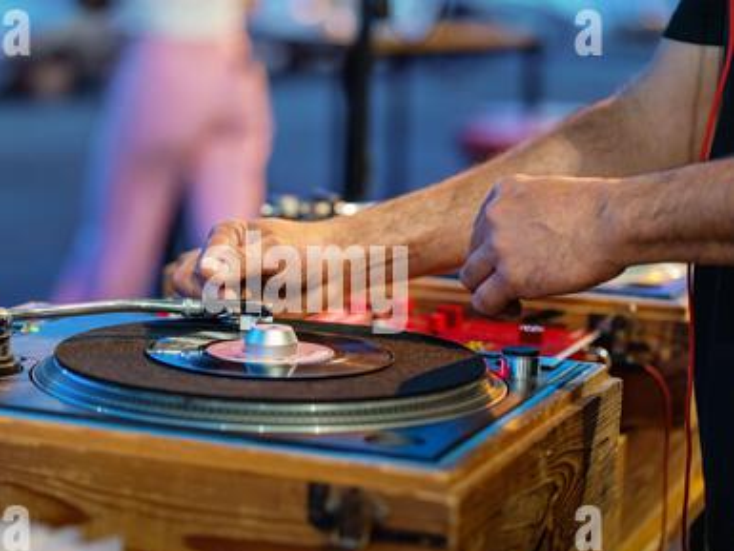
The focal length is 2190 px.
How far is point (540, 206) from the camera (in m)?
1.639
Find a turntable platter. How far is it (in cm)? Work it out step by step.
Pixel: (269, 399)
Opposite edges: (33, 372), (506, 391)
Apparent span = √((506 - 33)² + (391 - 372)²) = 473 px
Actual span ≈ 33.0 cm
Distance = focal length · actual span / apparent span = 2190 · 33.0 / 473 = 152.8 cm
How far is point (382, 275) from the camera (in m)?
1.922
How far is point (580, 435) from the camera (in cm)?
159.9
